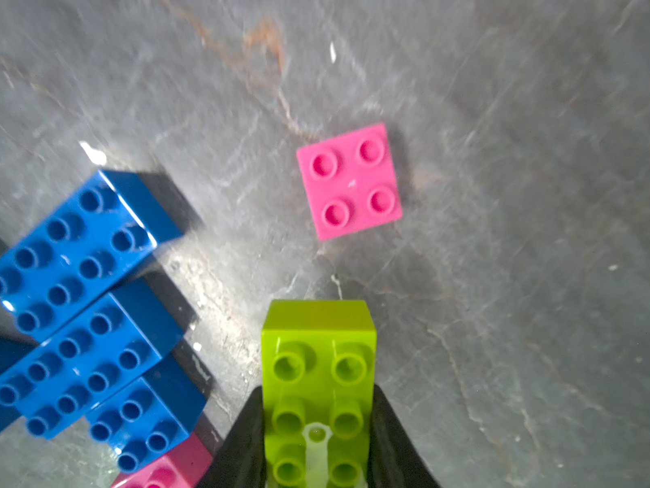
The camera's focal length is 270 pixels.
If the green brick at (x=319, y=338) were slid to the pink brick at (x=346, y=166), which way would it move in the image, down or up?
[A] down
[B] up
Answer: [B] up
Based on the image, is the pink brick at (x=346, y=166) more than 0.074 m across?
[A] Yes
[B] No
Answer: [B] No
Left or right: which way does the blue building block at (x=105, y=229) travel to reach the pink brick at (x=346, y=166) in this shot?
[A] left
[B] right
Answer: [B] right
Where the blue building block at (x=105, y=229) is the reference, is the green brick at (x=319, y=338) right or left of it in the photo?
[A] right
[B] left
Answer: [A] right
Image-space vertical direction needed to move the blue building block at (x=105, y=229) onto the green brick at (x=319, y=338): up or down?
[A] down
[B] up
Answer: [A] down
